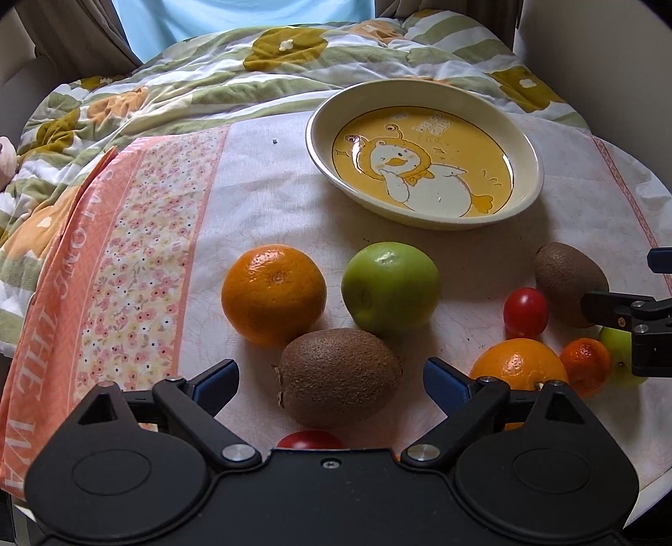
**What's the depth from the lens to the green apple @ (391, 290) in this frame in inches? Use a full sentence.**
Looking through the camera, the green apple @ (391, 290) is about 6.1 inches away.

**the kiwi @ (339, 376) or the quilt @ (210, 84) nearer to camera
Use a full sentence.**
Weighing the kiwi @ (339, 376) against the quilt @ (210, 84) for camera distance, the nearer is the kiwi.

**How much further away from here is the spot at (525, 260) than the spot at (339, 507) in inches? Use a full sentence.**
The distance from the camera to the spot at (525, 260) minus the distance to the spot at (339, 507) comes out to 6.1 inches.

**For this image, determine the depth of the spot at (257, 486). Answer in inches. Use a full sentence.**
The distance from the camera to the spot at (257, 486) is 2.0 inches.

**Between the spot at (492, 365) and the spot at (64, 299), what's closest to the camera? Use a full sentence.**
Between the spot at (492, 365) and the spot at (64, 299), the one more in the foreground is the spot at (492, 365).

